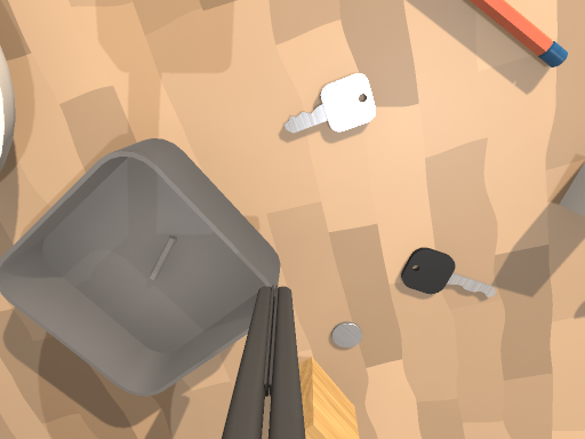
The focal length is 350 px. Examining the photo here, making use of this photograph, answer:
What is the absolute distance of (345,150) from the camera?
185 mm

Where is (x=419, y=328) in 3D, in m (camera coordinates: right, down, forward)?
(0.081, 0.069, 0.225)

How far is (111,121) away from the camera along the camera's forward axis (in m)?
0.184

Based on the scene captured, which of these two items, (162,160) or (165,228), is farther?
(165,228)

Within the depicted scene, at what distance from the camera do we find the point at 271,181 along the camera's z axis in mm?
193

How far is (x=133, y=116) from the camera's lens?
0.599 feet

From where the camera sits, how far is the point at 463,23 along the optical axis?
0.532 feet

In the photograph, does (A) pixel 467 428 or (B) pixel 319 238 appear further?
(A) pixel 467 428

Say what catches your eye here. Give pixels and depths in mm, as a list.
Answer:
- block (325, 406): 213 mm
- key (339, 106): 174 mm
- tray (118, 258): 210 mm
- coin (346, 334): 226 mm

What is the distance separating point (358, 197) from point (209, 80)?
97 mm

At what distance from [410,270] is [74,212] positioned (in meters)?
0.195

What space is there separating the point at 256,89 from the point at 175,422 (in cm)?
24.2

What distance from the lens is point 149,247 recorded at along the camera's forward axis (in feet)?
0.679

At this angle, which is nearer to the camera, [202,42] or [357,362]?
[202,42]

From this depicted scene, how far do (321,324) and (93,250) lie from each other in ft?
0.477

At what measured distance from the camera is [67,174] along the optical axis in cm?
19.5

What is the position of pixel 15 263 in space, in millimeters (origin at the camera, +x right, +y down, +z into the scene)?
(-148, 23, 189)

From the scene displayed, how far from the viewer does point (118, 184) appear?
0.193 m
